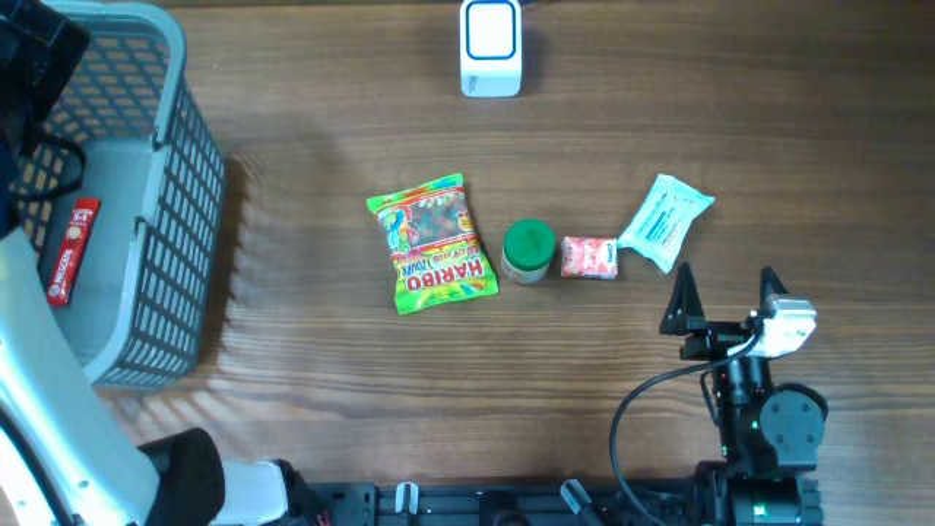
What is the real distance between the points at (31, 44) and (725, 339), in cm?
63.3
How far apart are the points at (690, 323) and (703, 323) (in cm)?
1.4
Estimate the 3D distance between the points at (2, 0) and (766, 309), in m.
0.744
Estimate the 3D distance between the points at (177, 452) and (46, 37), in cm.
29.6
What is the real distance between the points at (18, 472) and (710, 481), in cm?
58.7
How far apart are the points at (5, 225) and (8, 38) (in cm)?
16.8
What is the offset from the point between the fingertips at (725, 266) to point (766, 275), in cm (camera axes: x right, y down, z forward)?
4.7, 1.0, 0.4
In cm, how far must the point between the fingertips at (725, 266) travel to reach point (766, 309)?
6.7
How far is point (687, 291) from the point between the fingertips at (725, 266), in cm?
7.4
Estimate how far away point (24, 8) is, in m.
0.442
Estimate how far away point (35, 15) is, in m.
0.446
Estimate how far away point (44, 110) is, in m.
0.456
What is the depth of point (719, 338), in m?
0.670
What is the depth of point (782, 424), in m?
0.582
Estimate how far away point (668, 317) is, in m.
0.727
